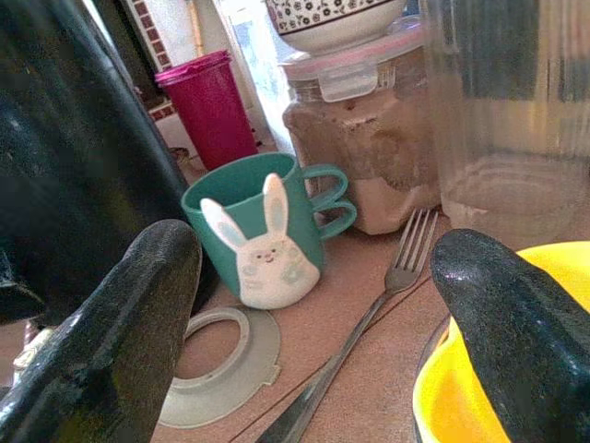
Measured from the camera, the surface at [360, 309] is 24.3 cm away.
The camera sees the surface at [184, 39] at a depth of 62.3 cm.
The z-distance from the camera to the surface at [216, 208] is 20.9 cm.
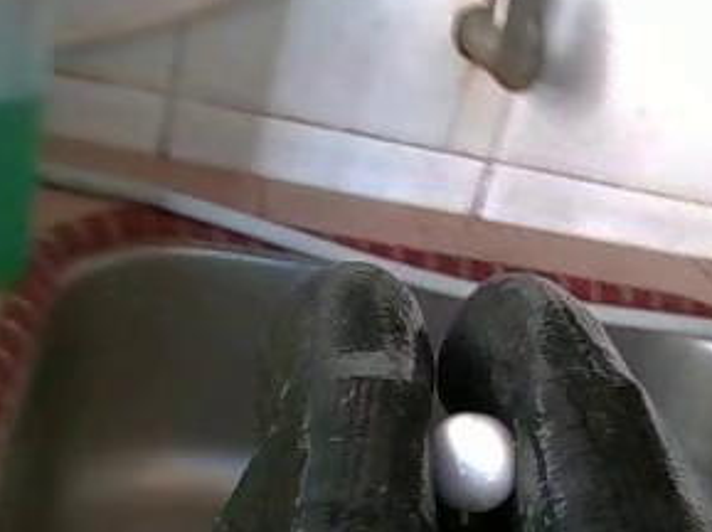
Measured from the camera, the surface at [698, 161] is 60.8 cm away.
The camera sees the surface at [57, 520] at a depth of 47.1 cm.
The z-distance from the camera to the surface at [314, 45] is 54.9 cm.
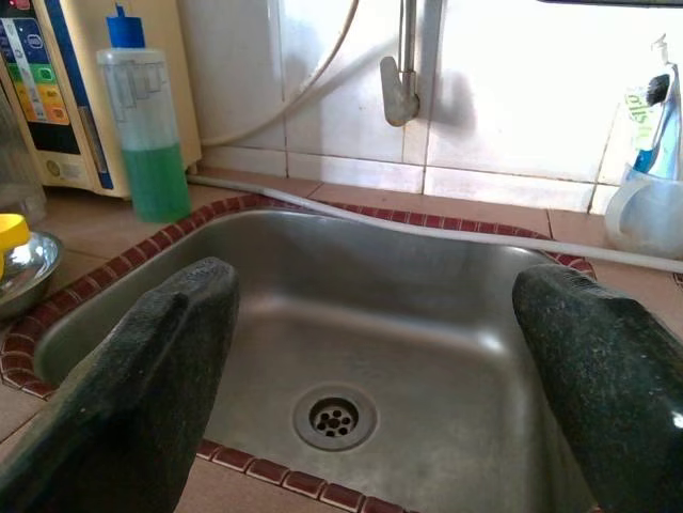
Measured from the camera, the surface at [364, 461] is 40.0 cm away.
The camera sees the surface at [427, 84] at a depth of 49.0 cm.
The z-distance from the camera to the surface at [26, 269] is 34.3 cm.
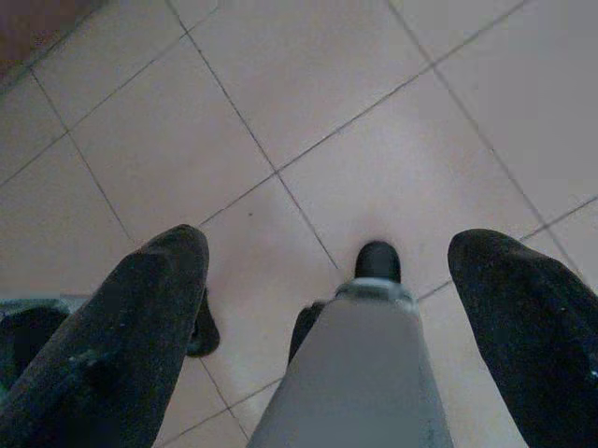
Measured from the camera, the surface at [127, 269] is 7.1 cm away.
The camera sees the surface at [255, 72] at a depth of 64.7 cm.
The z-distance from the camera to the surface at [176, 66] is 67.9 cm.
